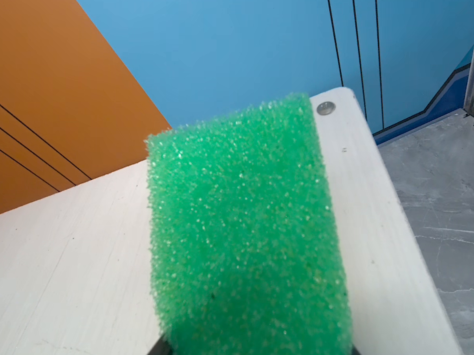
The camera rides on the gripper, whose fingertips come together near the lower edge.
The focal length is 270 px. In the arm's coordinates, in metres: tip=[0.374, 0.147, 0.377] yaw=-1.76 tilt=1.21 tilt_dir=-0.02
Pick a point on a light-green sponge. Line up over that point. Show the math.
Light-green sponge: pixel (249, 275)
Where the gripper would land: (254, 343)
Gap right in the image ≈ 0.008 m
Gap up in the image ≈ 0.014 m
Image right, in the arm's axes = (cos(yaw), sin(yaw)) = (cos(-1.76), sin(-1.76)) = (-0.188, -0.982)
Image up, in the arm's axes = (-sin(yaw), cos(yaw)) = (0.982, -0.188)
Move = gap right × image right + gap up × image up = 0.008 × (-0.188, -0.982) + 0.014 × (0.982, -0.188) = (0.012, -0.010) m
New position = tip + move = (0.374, 0.147) + (0.012, -0.010) = (0.386, 0.137) m
Distance to move = √(0.012² + (-0.010)²) = 0.016 m
Lined up to begin with (within 0.02 m)? 0.016 < 0.02, so yes
